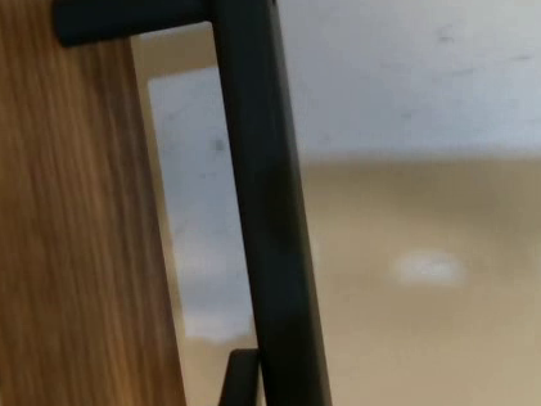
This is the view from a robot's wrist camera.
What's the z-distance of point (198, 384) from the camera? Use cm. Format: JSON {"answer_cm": 26.8}
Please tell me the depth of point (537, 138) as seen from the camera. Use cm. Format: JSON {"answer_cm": 24.2}
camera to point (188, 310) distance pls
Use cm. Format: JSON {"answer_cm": 26.9}
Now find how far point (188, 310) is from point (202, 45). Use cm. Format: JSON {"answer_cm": 9.1}
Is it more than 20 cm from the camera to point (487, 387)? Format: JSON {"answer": true}
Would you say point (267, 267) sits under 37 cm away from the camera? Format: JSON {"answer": true}
